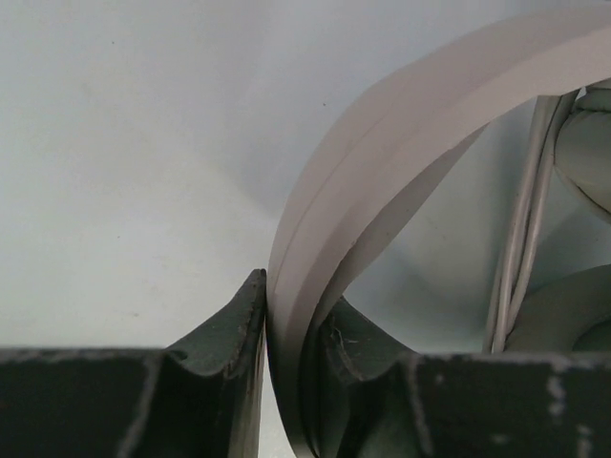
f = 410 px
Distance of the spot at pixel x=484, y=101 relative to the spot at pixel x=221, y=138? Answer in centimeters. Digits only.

10.5

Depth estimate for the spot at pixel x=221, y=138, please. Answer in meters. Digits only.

0.157

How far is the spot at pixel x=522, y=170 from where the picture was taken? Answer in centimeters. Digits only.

18.3

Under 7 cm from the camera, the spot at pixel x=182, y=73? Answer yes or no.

no

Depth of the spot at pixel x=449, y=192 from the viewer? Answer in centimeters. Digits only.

18.0

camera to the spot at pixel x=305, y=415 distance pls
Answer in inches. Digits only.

4.1

